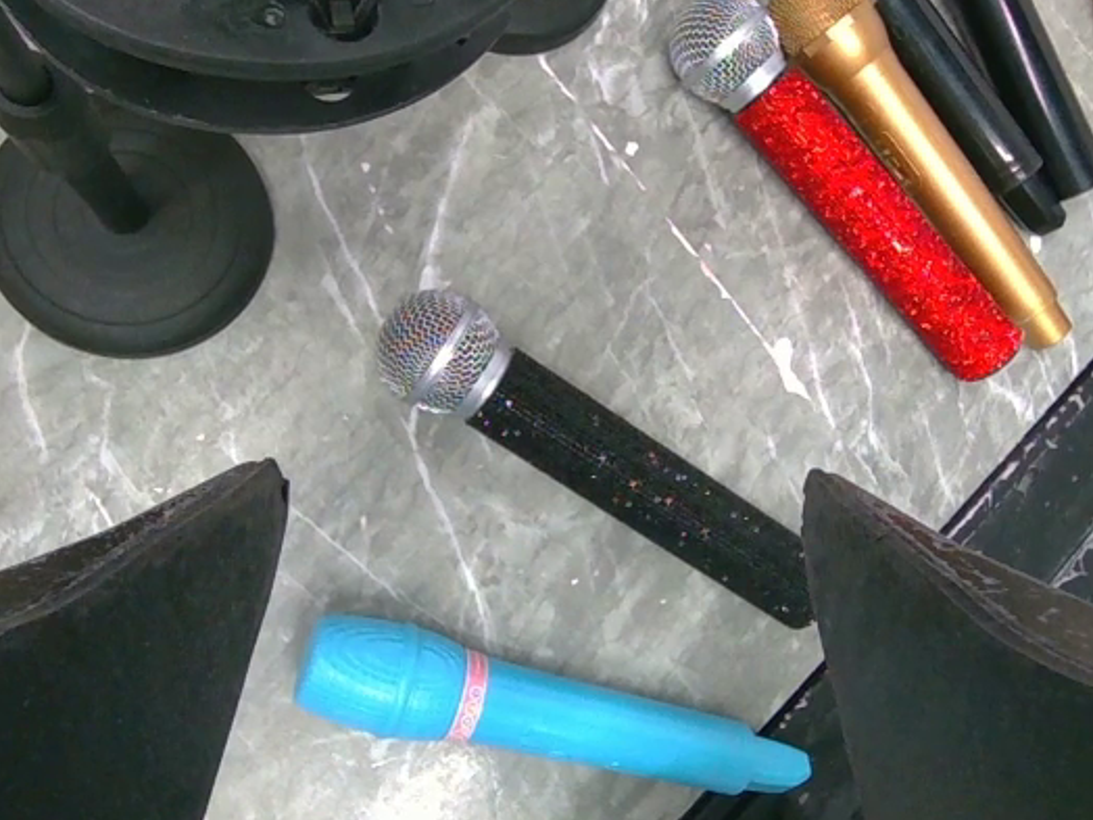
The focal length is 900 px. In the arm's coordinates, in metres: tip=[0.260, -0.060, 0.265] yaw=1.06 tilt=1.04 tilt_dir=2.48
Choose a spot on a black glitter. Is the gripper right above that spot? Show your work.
Black glitter: pixel (593, 451)
Where the gripper would land: (409, 497)
Offset right in the picture ≈ 0.074 m
Offset up in the picture ≈ 0.021 m
Picture right, in the arm's axes = (cos(yaw), sin(yaw)) = (cos(1.06), sin(1.06)) = (0.489, 0.872)
Picture up, in the arm's axes = (-sin(yaw), cos(yaw)) = (-0.872, 0.489)
Move = offset right · picture right + offset up · picture up = 0.074 · (0.489, 0.872) + 0.021 · (-0.872, 0.489) = (0.018, 0.075) m
Goal = tip + move = (0.260, -0.060) + (0.018, 0.075) = (0.278, 0.015) m
Distance to move = √(0.018² + 0.075²) = 0.077 m
Lined up (within 0.02 m)? 0.077 ≥ 0.02, so no
